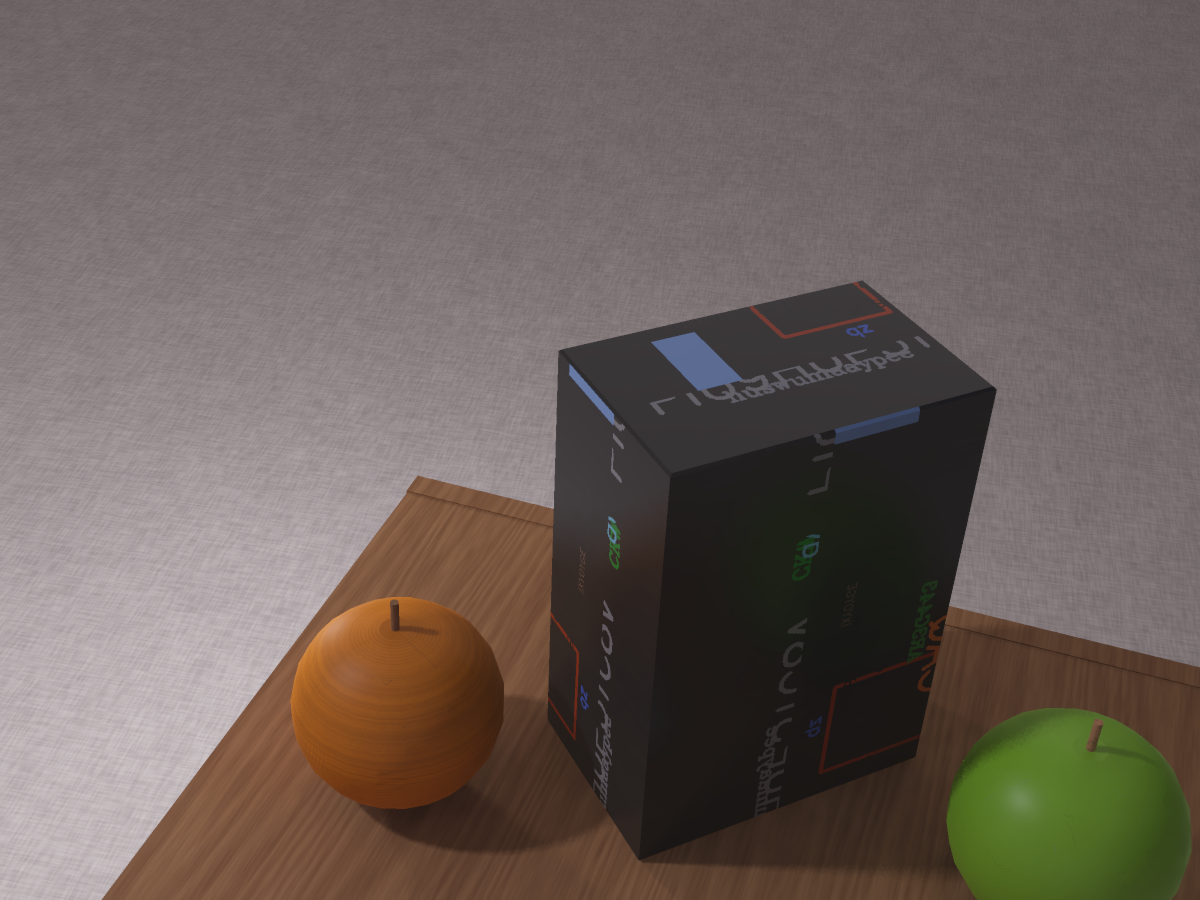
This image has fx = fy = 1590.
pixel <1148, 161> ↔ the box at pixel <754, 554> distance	186 cm
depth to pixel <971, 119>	219 cm
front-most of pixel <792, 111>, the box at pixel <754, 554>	the box at pixel <754, 554>
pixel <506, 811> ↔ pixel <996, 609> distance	94 cm
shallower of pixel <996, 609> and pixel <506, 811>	pixel <506, 811>
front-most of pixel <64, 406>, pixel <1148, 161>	pixel <64, 406>
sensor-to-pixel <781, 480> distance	41 cm
